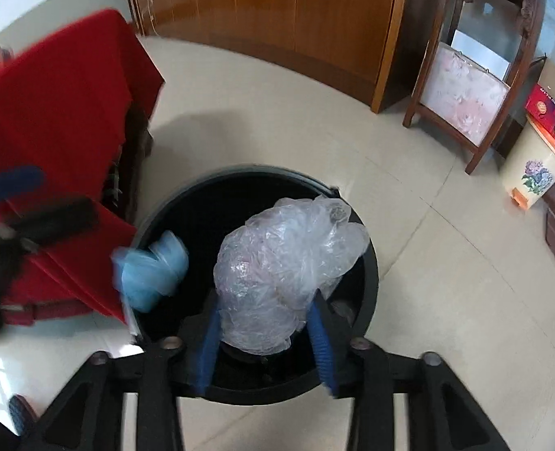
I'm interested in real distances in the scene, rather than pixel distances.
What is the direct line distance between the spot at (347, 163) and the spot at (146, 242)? Estimated: 549 mm.
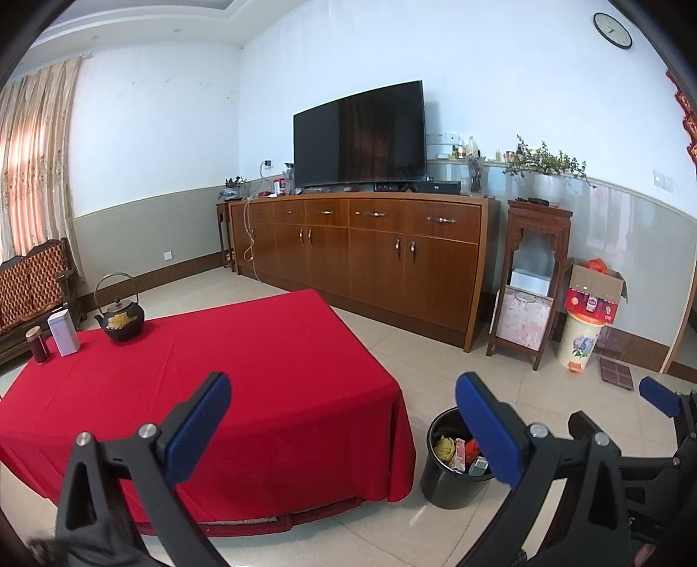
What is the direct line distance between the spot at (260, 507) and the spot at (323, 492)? Estimated: 145 mm.
